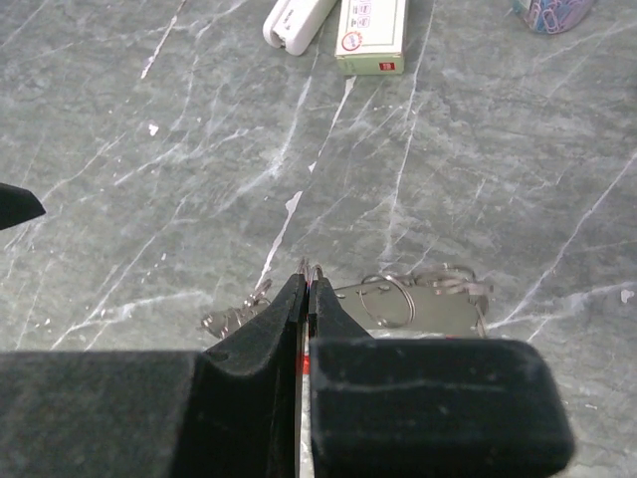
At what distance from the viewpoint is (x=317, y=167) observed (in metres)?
0.350

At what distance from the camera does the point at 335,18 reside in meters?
0.372

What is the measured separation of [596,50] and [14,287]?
592mm

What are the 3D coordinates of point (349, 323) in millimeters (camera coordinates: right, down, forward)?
(6, 21, 95)

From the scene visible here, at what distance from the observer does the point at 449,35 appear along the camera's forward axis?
342mm

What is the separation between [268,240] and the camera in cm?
34.9

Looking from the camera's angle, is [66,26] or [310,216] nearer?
[310,216]

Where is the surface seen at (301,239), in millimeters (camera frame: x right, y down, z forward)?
(-22, 3, 341)

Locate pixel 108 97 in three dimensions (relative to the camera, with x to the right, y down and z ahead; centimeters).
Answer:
(-23.9, -15.3, 42.6)

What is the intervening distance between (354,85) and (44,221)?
1.170 ft

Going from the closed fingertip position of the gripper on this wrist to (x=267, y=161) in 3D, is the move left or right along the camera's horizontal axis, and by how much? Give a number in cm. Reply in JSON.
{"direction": "left", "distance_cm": 5.1}

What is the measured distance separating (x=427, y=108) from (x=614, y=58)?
146 mm

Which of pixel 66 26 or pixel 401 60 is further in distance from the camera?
pixel 66 26

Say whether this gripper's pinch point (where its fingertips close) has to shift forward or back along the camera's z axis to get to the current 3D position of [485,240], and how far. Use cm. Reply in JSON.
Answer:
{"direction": "forward", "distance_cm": 15.5}

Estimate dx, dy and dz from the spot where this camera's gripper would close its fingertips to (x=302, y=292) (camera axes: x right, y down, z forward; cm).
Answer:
(-0.4, 0.1, -2.6)

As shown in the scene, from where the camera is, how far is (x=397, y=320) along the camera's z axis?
1.012ft

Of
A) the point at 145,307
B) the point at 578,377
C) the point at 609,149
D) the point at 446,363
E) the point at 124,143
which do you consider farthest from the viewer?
the point at 124,143

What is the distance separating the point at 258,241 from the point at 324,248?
0.204 ft

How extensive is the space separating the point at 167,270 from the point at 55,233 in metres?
0.148

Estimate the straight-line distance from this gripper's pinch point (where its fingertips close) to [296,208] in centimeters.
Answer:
20.4

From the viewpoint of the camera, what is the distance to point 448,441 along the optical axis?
0.095 feet

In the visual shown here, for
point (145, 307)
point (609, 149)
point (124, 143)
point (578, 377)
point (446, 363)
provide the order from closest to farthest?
point (446, 363)
point (578, 377)
point (609, 149)
point (145, 307)
point (124, 143)

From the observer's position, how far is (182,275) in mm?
363

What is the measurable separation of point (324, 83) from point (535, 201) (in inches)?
8.26

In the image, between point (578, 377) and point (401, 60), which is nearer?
point (578, 377)

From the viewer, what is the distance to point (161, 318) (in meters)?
0.361

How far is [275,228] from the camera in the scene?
34.9 centimetres
